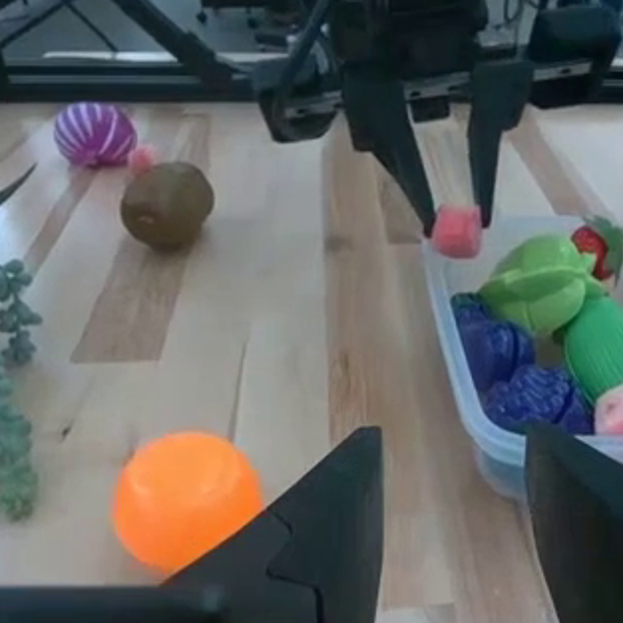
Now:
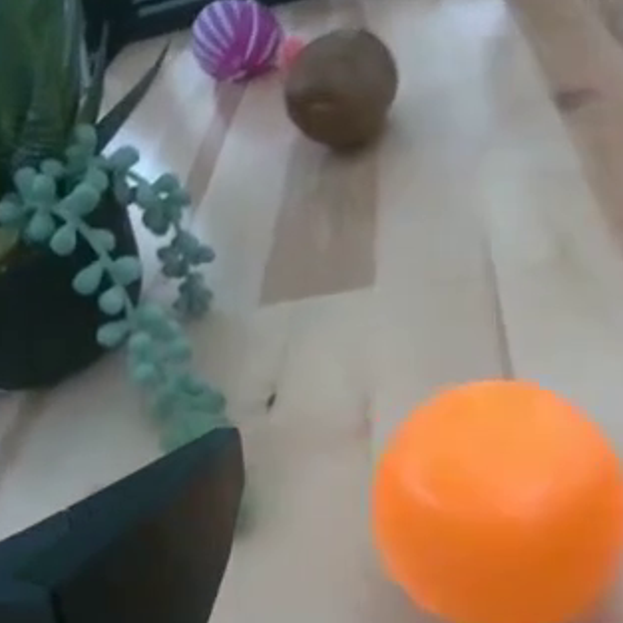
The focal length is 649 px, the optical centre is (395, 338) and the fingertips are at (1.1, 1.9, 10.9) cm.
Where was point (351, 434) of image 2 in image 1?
[119, 461]
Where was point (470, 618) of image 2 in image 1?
[156, 560]
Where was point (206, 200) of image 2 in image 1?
[45, 264]
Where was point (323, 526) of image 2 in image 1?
[85, 516]
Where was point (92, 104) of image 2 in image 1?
out of view
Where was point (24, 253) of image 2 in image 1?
out of view
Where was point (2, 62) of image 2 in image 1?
out of view
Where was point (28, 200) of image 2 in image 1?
out of view
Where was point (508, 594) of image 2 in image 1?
[176, 545]
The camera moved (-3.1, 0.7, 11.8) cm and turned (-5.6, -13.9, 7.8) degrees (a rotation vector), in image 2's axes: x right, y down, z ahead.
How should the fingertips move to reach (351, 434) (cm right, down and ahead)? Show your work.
Same point in image 1: (119, 461)
Lens distortion: too large to triangulate
Estimated depth ≈ 19.0 cm
Right of the camera = (x − centre x) × depth ÷ focal length = (351 − 395) × 19.0 ÷ 649 = -1.3 cm
Down from the camera = (y − centre y) × depth ÷ focal length = (434 − 338) × 19.0 ÷ 649 = 2.8 cm
From the fingertips = (right, down, depth) − fingertips = (-1.3, 2.8, 19.0) − (1.1, 1.9, 10.9) = (-2.4, 0.9, 8.1) cm
Between the fingers? no
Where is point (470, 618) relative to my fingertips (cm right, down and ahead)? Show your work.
Same point in image 1: (156, 560)
Lens distortion: small
With the camera's turn undone = (156, 560) rotated by (5.6, 13.9, -7.8) degrees = (352, 499)
Parallax in y = 499 − 618 = -119 px
Pixels from centre = 499 − 338 = 161 px
Depth = (focal length × move down − pixels from centre × move ahead) ÷ parallax = (649 × 0.7 − 161 × 11.8) ÷ (-119) = (454.3 − 1899.8) ÷ (-119) = -1445.5 ÷ (-119) = 12.1 cm
Right of the camera = (x − centre x) × depth ÷ focal length = (470 − 395) × 12.1 ÷ 649 = 1.4 cm
Down from the camera = (y − centre y) × depth ÷ focal length = (618 − 338) × 12.1 ÷ 649 = 5.2 cm
From the fingertips = (right, down, depth) − fingertips = (1.4, 5.2, 12.1) − (1.1, 1.9, 10.9) = (0.3, 3.3, 1.2) cm
Between the fingers? no
